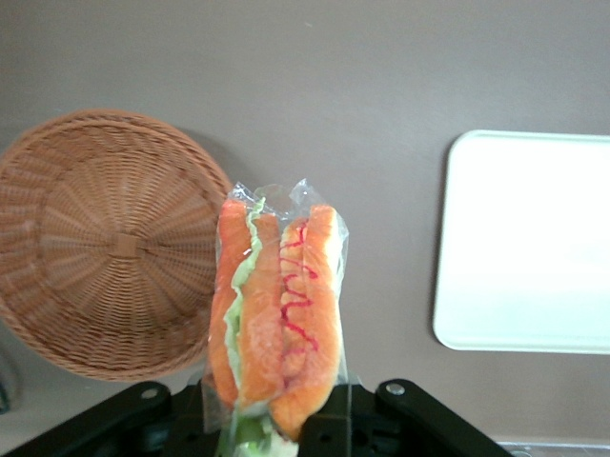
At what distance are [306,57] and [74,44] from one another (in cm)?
25.8

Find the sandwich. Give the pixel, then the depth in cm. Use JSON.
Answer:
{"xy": [276, 314], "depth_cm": 11.0}

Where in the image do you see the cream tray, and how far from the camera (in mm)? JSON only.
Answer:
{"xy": [529, 238], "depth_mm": 446}

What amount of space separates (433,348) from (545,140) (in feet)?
0.934

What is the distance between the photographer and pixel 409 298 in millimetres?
458

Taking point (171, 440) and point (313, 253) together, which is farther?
point (313, 253)

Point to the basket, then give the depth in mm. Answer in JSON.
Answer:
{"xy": [106, 238], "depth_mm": 425}

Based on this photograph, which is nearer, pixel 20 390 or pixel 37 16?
pixel 37 16

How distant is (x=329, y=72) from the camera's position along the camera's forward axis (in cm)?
41.7

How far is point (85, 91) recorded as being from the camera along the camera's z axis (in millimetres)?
416

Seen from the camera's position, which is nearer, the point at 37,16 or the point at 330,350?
the point at 330,350

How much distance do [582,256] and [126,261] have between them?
1.803ft

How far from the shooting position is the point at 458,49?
415 millimetres

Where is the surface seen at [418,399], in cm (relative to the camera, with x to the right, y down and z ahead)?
(3.2, 4.8, 10.5)

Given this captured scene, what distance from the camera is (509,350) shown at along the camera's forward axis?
0.468 metres

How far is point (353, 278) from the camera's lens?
1.488 feet

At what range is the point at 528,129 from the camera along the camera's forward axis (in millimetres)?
429

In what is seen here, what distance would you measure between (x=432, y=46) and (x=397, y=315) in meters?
0.319

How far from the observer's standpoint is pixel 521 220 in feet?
1.453

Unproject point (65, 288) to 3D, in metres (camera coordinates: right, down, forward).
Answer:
(-0.287, 0.066, 0.435)
